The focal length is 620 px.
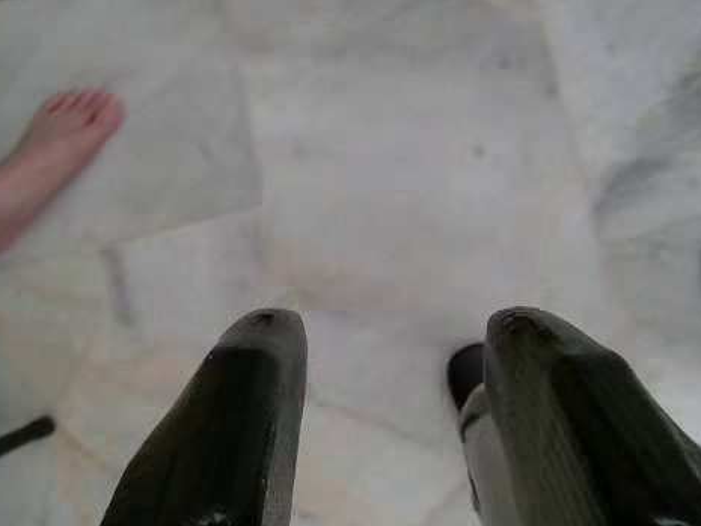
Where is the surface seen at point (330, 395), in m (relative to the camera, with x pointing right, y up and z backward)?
(-0.021, -0.144, -0.657)

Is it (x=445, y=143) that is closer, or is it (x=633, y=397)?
(x=633, y=397)

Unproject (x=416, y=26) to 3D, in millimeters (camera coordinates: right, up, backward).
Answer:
(72, 255, -667)

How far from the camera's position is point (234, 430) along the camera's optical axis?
64mm

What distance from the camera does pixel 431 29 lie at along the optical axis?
66.4 cm

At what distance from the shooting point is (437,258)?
0.645 metres

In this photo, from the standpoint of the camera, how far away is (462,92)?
2.143ft

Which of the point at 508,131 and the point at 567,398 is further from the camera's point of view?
the point at 508,131

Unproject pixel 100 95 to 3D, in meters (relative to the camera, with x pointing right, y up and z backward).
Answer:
(-0.298, 0.199, -0.734)

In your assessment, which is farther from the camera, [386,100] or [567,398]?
[386,100]

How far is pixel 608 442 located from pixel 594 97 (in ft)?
2.107

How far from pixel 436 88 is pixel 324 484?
444 mm

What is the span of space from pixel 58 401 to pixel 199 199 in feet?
1.007

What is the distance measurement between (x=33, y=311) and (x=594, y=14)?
2.392 ft

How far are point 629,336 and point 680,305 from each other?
0.059 meters

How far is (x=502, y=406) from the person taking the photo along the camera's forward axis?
9.2 centimetres

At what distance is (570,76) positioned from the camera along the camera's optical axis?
637 millimetres

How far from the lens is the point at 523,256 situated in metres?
0.632

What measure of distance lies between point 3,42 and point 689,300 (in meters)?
0.885

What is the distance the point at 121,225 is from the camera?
0.719 m

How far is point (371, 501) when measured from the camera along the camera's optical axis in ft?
2.115
